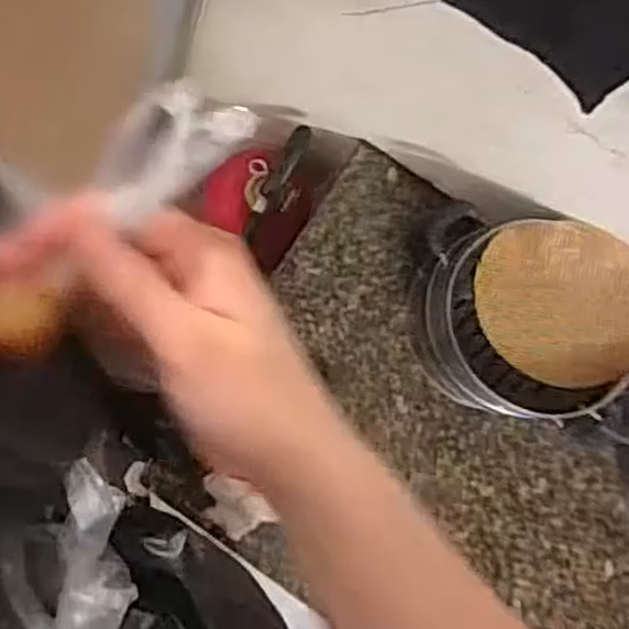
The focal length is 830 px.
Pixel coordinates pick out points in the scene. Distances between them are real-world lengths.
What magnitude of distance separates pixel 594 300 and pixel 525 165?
0.455 feet

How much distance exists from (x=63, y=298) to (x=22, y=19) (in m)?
1.169

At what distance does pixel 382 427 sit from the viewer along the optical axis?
3.082 ft

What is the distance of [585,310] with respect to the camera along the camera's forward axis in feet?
2.795

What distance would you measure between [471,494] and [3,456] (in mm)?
698

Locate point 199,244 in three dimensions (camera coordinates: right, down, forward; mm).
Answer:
(-41, -25, 287)

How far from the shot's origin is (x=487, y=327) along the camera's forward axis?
86.1 centimetres

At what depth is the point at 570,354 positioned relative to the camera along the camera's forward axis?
0.858 metres

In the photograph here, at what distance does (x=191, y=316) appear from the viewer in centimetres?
27.7

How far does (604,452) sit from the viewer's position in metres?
0.984

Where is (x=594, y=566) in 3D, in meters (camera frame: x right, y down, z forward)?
(0.273, 0.250, 0.993)

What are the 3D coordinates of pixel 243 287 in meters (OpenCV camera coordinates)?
(-0.025, -0.010, 0.288)

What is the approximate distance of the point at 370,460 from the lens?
30.5 centimetres

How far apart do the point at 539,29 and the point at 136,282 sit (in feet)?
1.080

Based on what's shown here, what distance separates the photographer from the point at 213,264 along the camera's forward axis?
28.6cm

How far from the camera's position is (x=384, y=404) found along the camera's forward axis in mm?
940

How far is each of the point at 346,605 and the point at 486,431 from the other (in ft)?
2.188

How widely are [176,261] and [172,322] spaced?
2.3 centimetres
